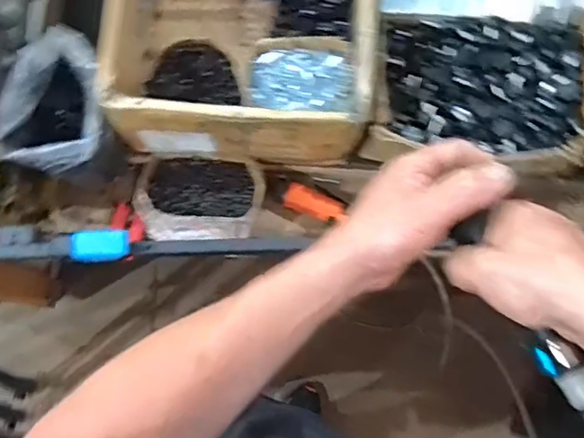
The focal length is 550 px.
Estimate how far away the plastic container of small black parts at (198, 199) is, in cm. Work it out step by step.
Endpoints: (132, 197), (262, 203)
Actual size ≈ 19.5 cm
Size in the image = √((262 - 132)² + (203 - 197)²) = 130 px
Distance = focal length · actual size / size in the image = 550 · 19.5 / 130 = 82.5 cm
